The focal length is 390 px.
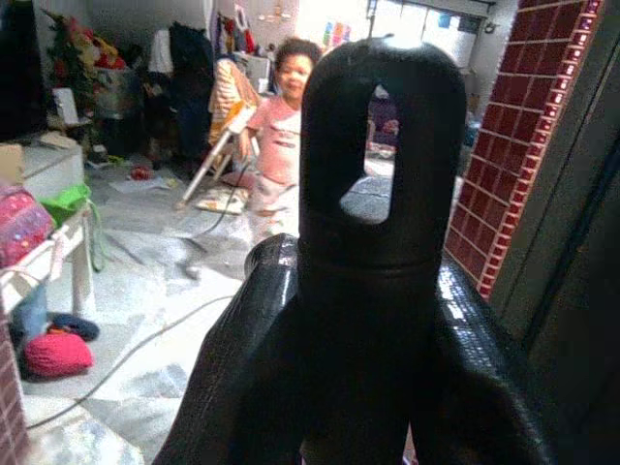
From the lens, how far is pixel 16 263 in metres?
0.902

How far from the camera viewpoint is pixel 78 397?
1.093m

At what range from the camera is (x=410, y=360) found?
0.064 meters

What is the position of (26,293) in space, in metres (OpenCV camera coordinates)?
(-0.664, 0.150, 0.933)

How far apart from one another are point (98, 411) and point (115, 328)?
347 millimetres

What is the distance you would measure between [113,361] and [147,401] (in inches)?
7.91

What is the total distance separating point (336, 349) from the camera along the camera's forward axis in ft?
0.206

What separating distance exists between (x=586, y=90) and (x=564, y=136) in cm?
6.4

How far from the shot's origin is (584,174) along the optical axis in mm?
592

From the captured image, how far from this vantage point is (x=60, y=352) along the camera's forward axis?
1.134 meters

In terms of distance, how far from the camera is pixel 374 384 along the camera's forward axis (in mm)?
64

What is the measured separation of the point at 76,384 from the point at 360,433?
4.339 feet

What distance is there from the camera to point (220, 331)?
0.206 feet

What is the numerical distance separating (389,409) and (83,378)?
1.337 m

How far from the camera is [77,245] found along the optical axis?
1.221 metres

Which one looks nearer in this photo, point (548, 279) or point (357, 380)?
point (357, 380)

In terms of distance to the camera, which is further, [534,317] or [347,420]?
[534,317]

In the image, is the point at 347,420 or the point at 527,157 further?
the point at 527,157

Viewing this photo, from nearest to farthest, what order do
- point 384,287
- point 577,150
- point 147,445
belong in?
point 384,287 → point 577,150 → point 147,445

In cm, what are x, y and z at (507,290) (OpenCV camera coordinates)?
(34.4, 10.6, 68.8)

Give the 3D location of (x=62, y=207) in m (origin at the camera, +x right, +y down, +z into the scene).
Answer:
(-0.685, -0.060, 1.099)

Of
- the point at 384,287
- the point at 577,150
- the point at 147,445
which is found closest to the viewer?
the point at 384,287

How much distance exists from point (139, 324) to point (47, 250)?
0.478 metres
